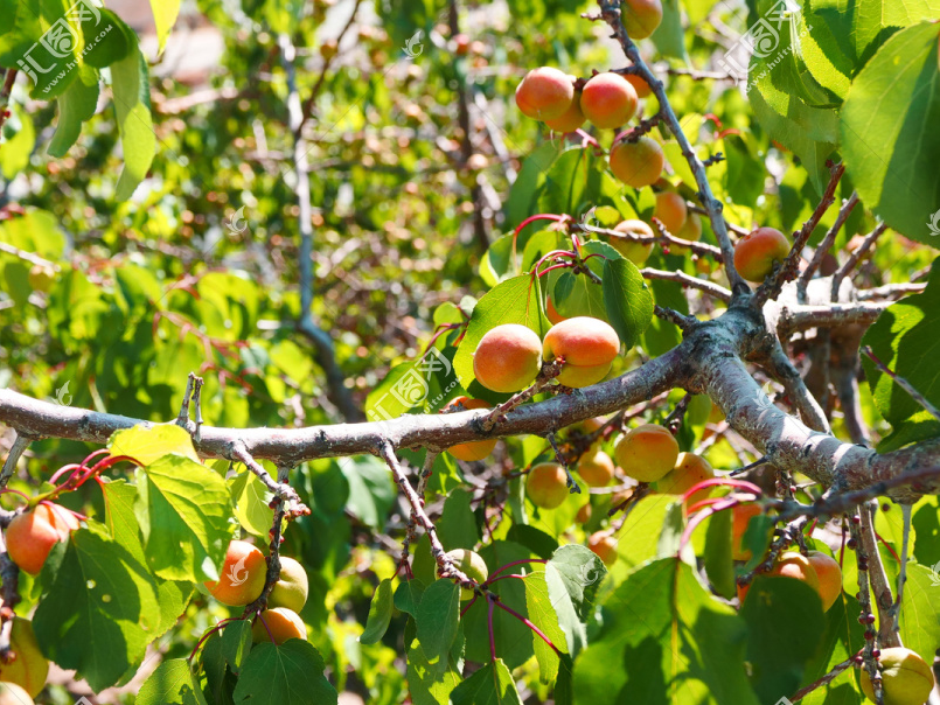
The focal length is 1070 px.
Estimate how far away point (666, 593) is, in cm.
42.9
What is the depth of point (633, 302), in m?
0.589
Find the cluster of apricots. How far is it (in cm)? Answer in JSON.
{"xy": [252, 585], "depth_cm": 51.8}
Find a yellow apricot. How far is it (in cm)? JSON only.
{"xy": [647, 452], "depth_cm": 60.0}
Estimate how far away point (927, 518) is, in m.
0.622
